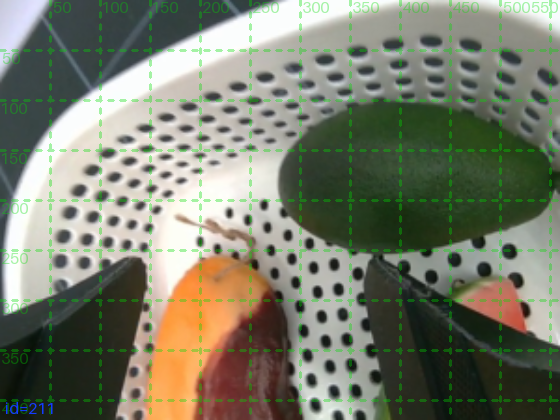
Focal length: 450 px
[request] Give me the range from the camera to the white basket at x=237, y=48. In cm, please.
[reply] roughly 14.8 cm
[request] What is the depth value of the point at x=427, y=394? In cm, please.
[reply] roughly 10.1 cm
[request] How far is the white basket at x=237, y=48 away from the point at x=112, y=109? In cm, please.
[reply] roughly 5.6 cm
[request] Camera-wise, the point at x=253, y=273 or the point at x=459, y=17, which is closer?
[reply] the point at x=459, y=17
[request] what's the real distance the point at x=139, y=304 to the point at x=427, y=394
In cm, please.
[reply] roughly 8.9 cm
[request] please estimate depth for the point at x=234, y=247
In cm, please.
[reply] roughly 23.2 cm
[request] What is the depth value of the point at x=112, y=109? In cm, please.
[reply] roughly 16.9 cm
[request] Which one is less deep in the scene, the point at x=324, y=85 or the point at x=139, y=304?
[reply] the point at x=139, y=304
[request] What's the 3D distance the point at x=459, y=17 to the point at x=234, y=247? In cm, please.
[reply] roughly 14.6 cm
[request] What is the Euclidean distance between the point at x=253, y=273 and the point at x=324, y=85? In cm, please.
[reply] roughly 10.0 cm
